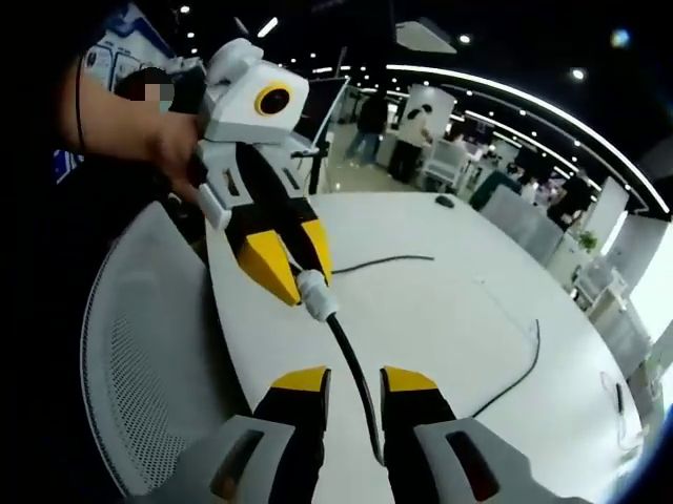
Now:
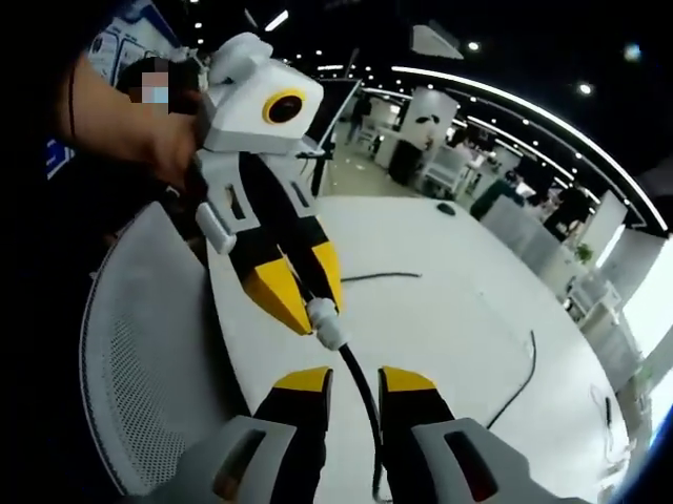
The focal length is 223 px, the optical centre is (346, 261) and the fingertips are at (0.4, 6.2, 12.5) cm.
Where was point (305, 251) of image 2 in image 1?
[295, 227]
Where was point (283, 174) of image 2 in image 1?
[275, 161]
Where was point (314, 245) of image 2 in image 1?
[304, 221]
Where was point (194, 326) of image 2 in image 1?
[195, 326]
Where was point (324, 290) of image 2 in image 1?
[313, 263]
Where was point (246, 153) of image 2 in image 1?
[242, 143]
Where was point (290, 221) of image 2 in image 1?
[282, 200]
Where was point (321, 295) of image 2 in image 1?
[310, 268]
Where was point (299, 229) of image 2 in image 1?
[290, 208]
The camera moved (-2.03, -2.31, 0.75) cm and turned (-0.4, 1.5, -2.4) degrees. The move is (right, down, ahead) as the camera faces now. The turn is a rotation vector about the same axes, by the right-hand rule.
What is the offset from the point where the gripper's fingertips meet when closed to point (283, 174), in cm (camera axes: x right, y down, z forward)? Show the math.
Match in image 1: (275, 161)
Lens distortion: too large to triangulate
Depth by eye ≈ 14.8 cm
Right of the camera ≈ -4.6 cm
Down from the camera ≈ -6.3 cm
Offset = (right, down, depth) - fingertips = (-4.6, -6.3, 14.8) - (0.4, 6.2, 12.5) = (-5.0, -12.5, 2.3) cm
Between the fingers? no
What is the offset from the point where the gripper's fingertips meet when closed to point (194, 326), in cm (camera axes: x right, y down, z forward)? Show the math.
Match in image 1: (195, 326)
Lens distortion: too large to triangulate
Depth by eye ≈ 25.8 cm
Right of the camera ≈ -22.2 cm
Down from the camera ≈ 9.4 cm
Offset = (right, down, depth) - fingertips = (-22.2, 9.4, 25.8) - (0.4, 6.2, 12.5) = (-22.6, 3.2, 13.3) cm
Between the fingers? no
